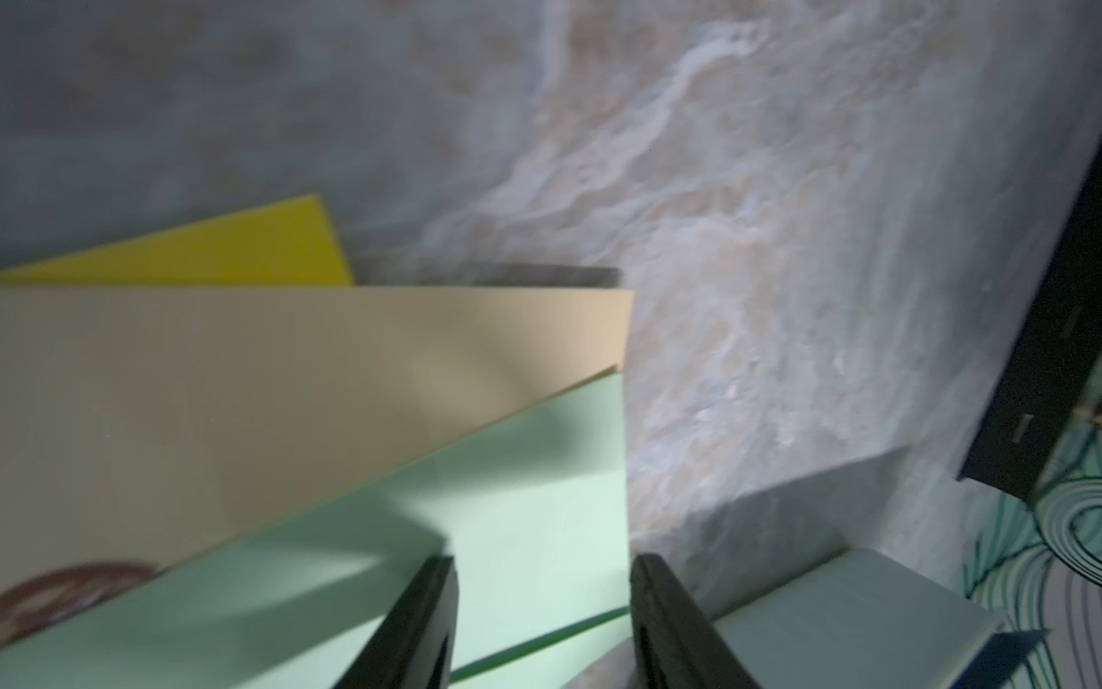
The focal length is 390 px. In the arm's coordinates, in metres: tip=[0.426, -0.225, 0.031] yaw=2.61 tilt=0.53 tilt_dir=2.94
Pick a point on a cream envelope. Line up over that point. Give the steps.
Cream envelope: at (299, 388)
Where the gripper would land: (514, 522)
Offset right in the image ~ -0.045 m
Offset up in the image ~ 0.047 m
Image right, in the arm's axes = (cos(yaw), sin(yaw)) = (cos(2.61), sin(2.61)) = (-0.862, 0.507)
Image up, in the arm's axes = (-sin(yaw), cos(yaw)) = (-0.507, -0.862)
Move = offset right * image right + offset up * image up = -0.045 * (-0.862, 0.507) + 0.047 * (-0.507, -0.862) = (0.015, -0.063) m
Goal = tip + move = (0.426, -0.225) + (0.015, -0.063) = (0.441, -0.288) m
Length of the move = sqrt(0.015**2 + (-0.063)**2) = 0.065 m
Lined up before moving (within 0.02 m)? 0.065 >= 0.02, so no
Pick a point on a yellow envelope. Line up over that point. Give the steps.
Yellow envelope: at (208, 250)
Where the gripper would land: (514, 522)
Offset right in the image ~ -0.053 m
Offset up in the image ~ 0.072 m
Image right, in the arm's axes = (cos(yaw), sin(yaw)) = (cos(2.61), sin(2.61)) = (-0.862, 0.507)
Image up, in the arm's axes = (-sin(yaw), cos(yaw)) = (-0.507, -0.862)
Move = offset right * image right + offset up * image up = -0.053 * (-0.862, 0.507) + 0.072 * (-0.507, -0.862) = (0.009, -0.089) m
Goal = tip + move = (0.426, -0.225) + (0.009, -0.089) = (0.435, -0.314) m
Length of the move = sqrt(0.009**2 + (-0.089)**2) = 0.089 m
Lined up before moving (within 0.02 m)? 0.089 >= 0.02, so no
